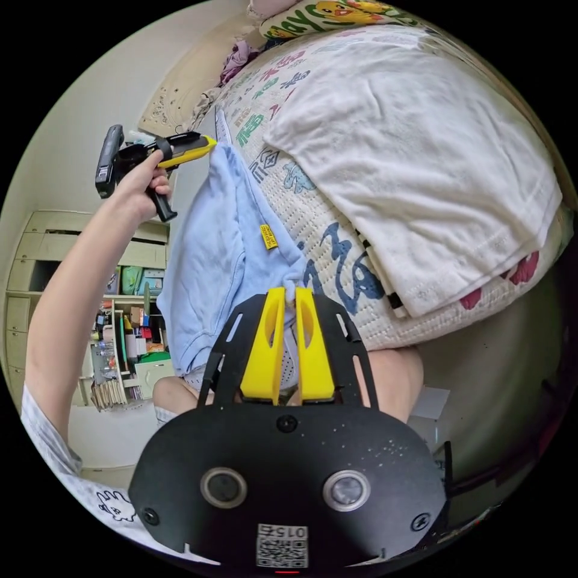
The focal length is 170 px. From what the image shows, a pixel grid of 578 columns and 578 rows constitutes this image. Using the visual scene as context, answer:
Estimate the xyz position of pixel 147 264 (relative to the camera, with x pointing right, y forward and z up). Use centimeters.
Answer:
(-234.5, 220.7, 48.7)

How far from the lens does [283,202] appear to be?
24.6 centimetres

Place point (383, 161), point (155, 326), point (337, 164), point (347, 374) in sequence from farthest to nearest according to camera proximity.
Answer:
point (155, 326) > point (337, 164) > point (383, 161) > point (347, 374)

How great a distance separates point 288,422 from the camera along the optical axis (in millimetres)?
47

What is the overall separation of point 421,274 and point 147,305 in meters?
2.32

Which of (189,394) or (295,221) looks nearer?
(295,221)

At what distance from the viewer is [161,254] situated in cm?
244.2

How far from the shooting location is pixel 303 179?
222 mm

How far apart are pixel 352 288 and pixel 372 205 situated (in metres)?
0.09

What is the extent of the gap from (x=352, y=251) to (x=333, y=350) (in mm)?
136

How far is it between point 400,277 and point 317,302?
9.4 cm

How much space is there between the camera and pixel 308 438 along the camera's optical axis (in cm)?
4.0

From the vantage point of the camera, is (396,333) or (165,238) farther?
(165,238)

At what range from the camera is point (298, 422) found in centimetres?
4.4

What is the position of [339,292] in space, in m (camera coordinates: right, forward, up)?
(0.058, 0.187, 0.001)

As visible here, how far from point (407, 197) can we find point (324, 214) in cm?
10.6

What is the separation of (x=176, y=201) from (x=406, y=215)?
1113mm

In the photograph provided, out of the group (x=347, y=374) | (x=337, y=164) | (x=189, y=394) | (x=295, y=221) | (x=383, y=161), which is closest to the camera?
(x=347, y=374)

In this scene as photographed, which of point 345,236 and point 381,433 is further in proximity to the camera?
point 345,236

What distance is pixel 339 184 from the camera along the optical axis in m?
0.18

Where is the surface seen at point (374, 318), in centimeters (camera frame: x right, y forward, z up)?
(9.3, 16.7, -2.7)

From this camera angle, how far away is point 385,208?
144 millimetres

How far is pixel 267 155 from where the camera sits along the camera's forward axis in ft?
0.91
